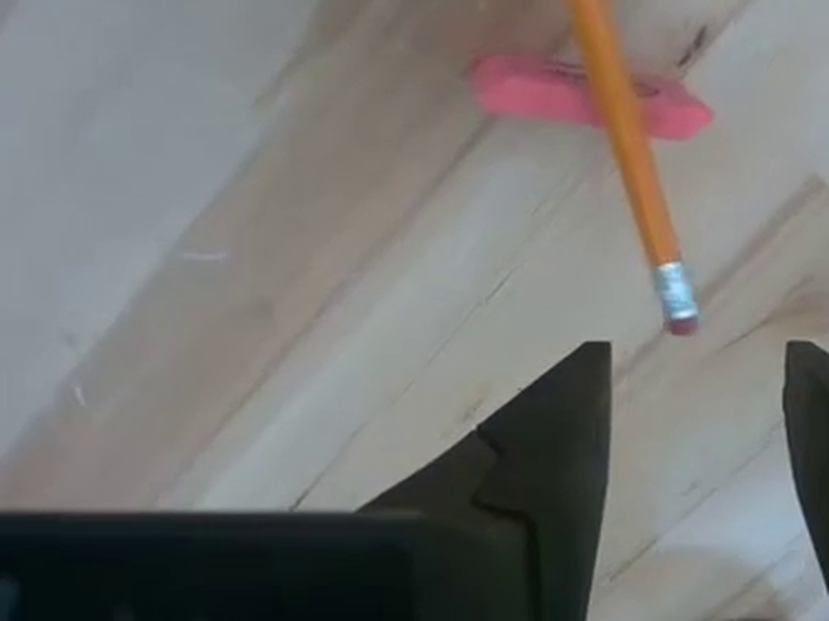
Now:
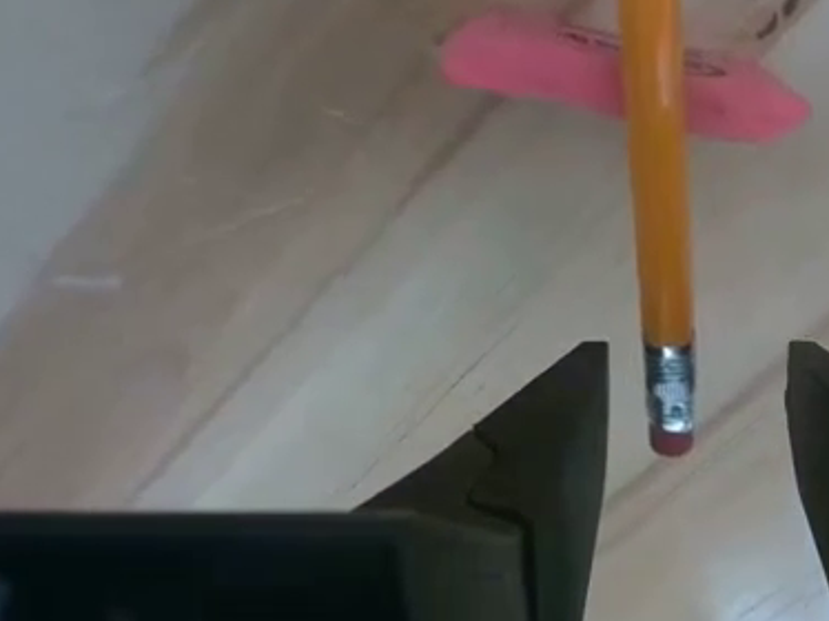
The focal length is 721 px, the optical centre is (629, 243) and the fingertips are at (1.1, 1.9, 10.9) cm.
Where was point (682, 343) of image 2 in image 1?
[674, 259]
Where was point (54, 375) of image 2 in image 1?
[173, 328]
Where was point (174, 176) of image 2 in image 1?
[271, 175]
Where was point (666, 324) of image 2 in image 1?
[659, 249]
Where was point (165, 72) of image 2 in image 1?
[269, 103]
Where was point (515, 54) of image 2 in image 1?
[522, 88]
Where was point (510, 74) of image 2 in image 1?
[524, 102]
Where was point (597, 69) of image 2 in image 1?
[579, 97]
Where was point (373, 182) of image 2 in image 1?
[413, 172]
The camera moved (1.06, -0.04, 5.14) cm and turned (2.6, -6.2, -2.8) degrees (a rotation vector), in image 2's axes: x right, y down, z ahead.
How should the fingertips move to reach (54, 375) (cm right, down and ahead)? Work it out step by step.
In image 1: (173, 328)
Lens distortion: small
Corrected for the turn = (173, 328) rotated by (-2.6, 6.2, 2.8) degrees = (269, 336)
Shift in x = 269 - 54 = 215 px
Pixels from centre = 269 - 629 = -360 px
Depth = (focal length * move right - pixels from centre * move ahead) / shift = (721 * 1.06 - (-360) * 5.14) / 215 = (764.26 - (-1850.4)) / 215 = 2614.66 / 215 = 12.2 cm
Right of the camera ≈ -9.9 cm
Down from the camera ≈ 2.3 cm
From the fingertips = (right, down, depth) - fingertips = (-9.9, 2.3, 12.2) - (1.1, 1.9, 10.9) = (-11.0, 0.4, 1.3) cm
Would closing now pinch that exact spot? no
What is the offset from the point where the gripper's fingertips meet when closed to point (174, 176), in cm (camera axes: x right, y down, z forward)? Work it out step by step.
In image 1: (271, 175)
Lens distortion: small
Corrected for the turn = (271, 175) rotated by (-2.6, 6.2, 2.8) degrees = (367, 196)
Shift in x = 367 - 174 = 193 px
Pixels from centre = 367 - 629 = -262 px
Depth = (focal length * move right - pixels from centre * move ahead) / shift = (721 * 1.06 - (-262) * 5.14) / 193 = (764.26 - (-1346.68)) / 193 = 2110.94 / 193 = 10.9 cm
Right of the camera = (x - centre x) * depth / focal length = (174 - 629) * 10.9 / 721 = -6.9 cm
Down from the camera = (y - centre y) * depth / focal length = (176 - 243) * 10.9 / 721 = -1.0 cm
From the fingertips = (right, down, depth) - fingertips = (-6.9, -1.0, 10.9) - (1.1, 1.9, 10.9) = (-8.0, -2.9, 0.0) cm
Would closing now pinch that exact spot? no
